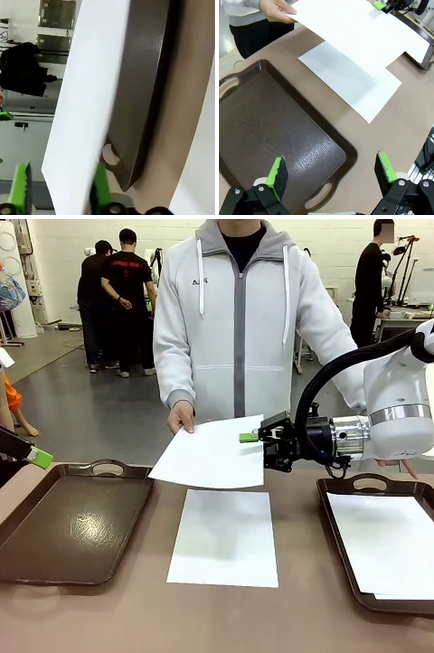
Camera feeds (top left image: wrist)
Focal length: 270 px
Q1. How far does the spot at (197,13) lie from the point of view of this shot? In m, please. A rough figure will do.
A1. Approx. 0.35 m

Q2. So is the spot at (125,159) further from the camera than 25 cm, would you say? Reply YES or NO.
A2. YES

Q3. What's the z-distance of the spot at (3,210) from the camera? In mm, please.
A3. Approx. 94 mm

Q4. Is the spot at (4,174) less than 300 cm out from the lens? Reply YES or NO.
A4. NO

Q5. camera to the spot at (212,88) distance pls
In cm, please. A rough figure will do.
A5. Approx. 32 cm

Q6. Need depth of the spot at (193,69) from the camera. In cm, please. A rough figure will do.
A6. Approx. 36 cm

